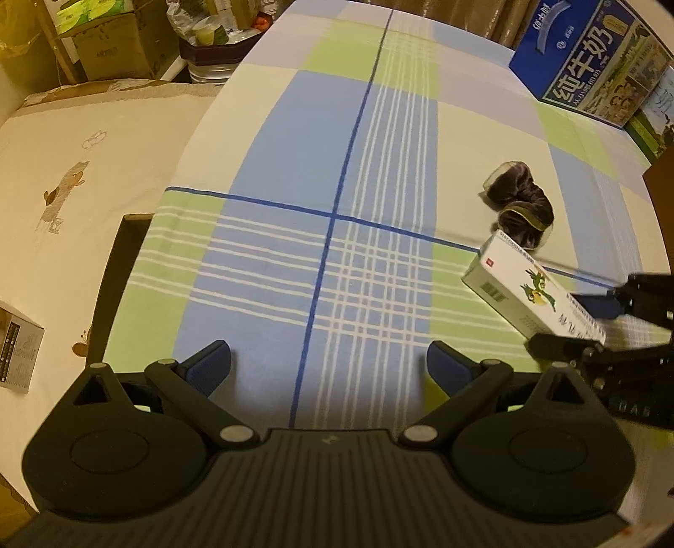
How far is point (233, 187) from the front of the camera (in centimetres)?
21.1

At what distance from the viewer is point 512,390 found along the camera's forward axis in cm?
8.2

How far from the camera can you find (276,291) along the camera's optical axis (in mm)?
185

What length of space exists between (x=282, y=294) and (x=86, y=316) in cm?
45.2

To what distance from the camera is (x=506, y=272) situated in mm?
180

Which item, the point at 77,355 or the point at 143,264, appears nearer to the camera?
the point at 143,264

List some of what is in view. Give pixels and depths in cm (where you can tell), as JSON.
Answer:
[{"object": "blue milk carton", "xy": [590, 68]}, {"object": "cream sheet", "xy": [63, 168]}, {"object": "small box", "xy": [16, 350]}, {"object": "checked cloth", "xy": [337, 168], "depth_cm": 22.6}]

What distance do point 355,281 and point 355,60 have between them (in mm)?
261

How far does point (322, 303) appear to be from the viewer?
0.185m

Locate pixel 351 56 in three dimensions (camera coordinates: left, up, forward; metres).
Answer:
(-0.025, 0.241, 0.300)

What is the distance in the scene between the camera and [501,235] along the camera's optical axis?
0.628 ft

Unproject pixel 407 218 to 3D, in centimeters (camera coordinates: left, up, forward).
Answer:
(-5.5, 3.4, 21.5)

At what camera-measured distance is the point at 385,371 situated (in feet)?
0.561

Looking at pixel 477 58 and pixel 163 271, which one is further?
pixel 477 58

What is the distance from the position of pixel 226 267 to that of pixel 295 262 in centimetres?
4.4

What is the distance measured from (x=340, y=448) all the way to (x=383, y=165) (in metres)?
0.215

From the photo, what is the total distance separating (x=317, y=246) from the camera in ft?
0.653

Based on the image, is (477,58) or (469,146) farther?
(477,58)
